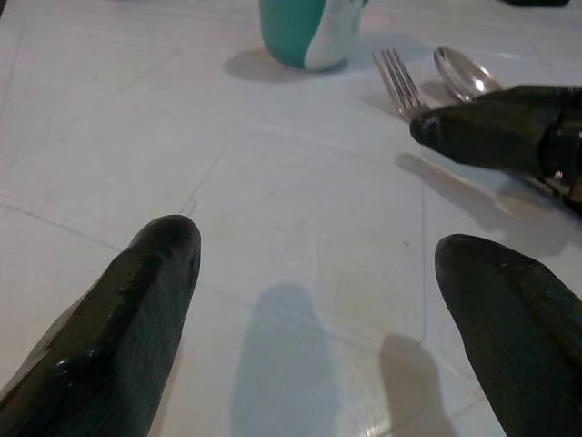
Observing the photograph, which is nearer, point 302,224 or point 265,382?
point 265,382

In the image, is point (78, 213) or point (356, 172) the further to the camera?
point (356, 172)

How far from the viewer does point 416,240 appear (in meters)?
0.165

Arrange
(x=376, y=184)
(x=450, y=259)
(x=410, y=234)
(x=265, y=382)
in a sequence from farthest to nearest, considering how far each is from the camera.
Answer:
1. (x=376, y=184)
2. (x=410, y=234)
3. (x=265, y=382)
4. (x=450, y=259)

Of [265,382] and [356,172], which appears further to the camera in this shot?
[356,172]

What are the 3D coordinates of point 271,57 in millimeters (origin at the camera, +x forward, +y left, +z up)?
(324, 18, 139)

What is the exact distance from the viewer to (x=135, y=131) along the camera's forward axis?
0.751ft

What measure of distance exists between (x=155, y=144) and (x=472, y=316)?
192 millimetres

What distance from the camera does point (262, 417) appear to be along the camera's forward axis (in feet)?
0.365

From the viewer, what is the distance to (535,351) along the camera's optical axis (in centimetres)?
6.4

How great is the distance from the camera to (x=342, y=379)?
0.393 ft

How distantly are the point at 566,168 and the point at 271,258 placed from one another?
0.123m

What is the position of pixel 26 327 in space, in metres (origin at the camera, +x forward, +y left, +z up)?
(0.130, 0.093, -0.039)

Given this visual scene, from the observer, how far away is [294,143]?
220 mm

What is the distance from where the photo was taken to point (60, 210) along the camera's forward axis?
17.5cm

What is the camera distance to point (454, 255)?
9.1cm

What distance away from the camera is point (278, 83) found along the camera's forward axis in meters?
0.283

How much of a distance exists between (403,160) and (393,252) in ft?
0.233

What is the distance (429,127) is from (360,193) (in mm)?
50

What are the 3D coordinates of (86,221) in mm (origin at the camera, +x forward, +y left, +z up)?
(170, 94, -2)

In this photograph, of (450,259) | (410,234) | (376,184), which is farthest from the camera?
(376,184)

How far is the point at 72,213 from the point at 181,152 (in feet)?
0.214

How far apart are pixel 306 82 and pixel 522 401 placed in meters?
0.258
